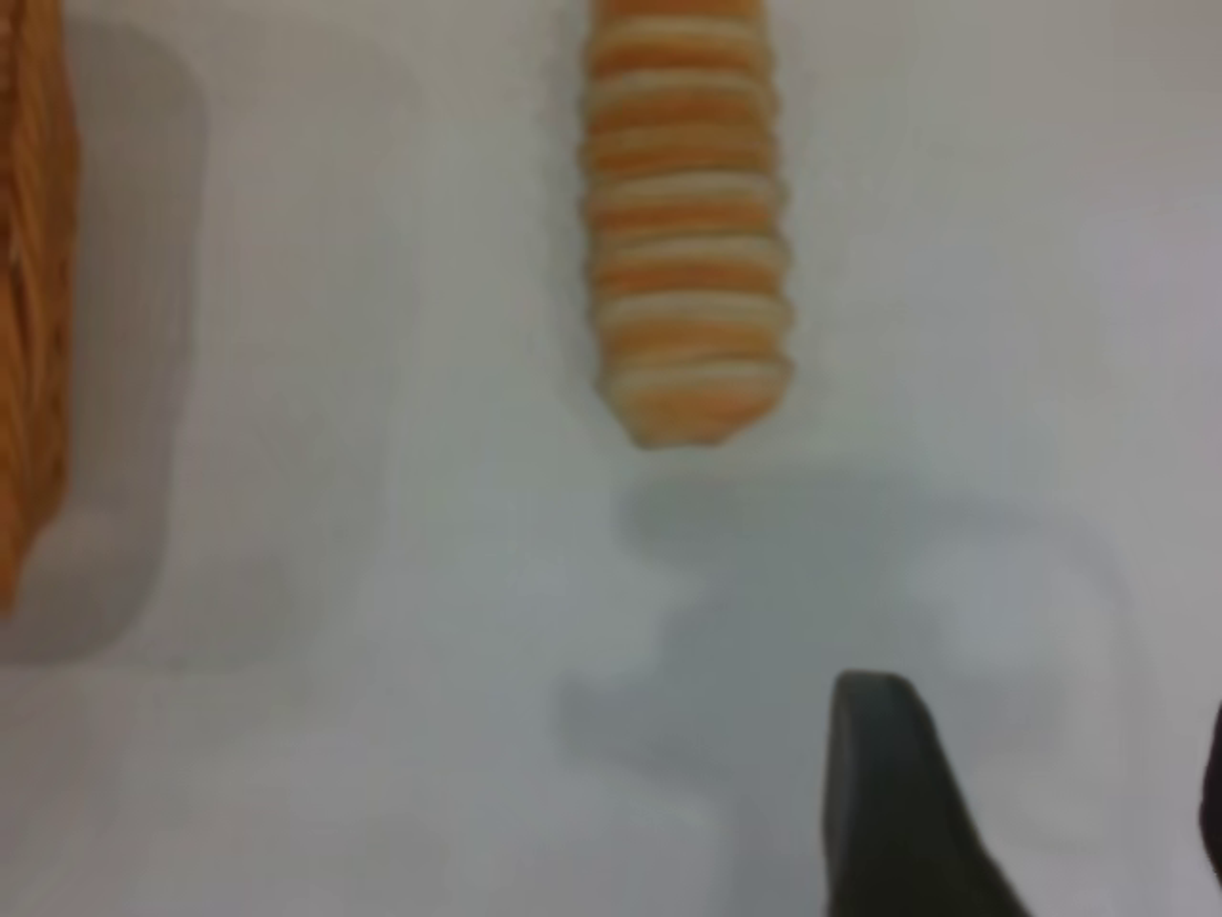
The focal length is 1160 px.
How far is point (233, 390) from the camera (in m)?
0.374
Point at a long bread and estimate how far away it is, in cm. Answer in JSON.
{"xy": [682, 230], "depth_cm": 34.1}
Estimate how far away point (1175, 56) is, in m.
0.394
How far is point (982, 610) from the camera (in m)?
0.377
